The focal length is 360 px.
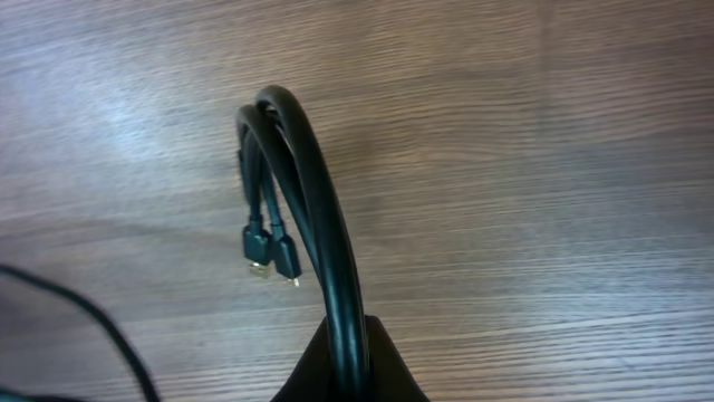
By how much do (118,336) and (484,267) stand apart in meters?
0.267

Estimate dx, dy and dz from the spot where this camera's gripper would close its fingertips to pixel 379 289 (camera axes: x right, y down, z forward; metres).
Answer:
(0.018, 0.026, 0.149)

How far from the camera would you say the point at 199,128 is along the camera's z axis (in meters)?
0.225

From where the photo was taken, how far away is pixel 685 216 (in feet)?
0.723

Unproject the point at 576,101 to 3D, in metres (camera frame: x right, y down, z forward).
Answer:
(0.129, -0.057, 0.208)

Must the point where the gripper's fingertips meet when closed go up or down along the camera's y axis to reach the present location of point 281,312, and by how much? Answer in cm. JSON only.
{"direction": "down", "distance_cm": 4.3}

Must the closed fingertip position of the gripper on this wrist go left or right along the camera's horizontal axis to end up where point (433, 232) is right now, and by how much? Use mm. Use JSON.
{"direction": "right", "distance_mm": 51}

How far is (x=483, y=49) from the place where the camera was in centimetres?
20.5

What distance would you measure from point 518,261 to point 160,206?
238 millimetres

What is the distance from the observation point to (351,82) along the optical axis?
0.213m

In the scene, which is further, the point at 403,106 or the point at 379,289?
the point at 379,289

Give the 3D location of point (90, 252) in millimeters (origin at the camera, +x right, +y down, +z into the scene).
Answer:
(-183, 37, 250)

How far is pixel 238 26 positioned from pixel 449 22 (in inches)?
4.76

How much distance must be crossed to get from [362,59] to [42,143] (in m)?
0.213

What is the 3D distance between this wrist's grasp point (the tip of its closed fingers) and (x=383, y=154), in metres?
0.143

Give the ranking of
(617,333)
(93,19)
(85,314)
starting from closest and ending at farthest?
(93,19), (617,333), (85,314)

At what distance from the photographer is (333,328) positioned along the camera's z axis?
65 millimetres

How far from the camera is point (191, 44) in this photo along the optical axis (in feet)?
0.699

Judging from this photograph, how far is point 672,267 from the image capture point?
0.750 feet

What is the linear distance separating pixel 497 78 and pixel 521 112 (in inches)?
0.97

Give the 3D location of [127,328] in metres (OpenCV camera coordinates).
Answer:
(-0.165, 0.094, 0.263)

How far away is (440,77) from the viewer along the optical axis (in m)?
0.210

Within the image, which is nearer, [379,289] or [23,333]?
[379,289]

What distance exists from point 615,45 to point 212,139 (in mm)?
241

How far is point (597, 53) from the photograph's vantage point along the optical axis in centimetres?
20.1

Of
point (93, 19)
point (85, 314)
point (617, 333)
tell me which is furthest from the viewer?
point (85, 314)
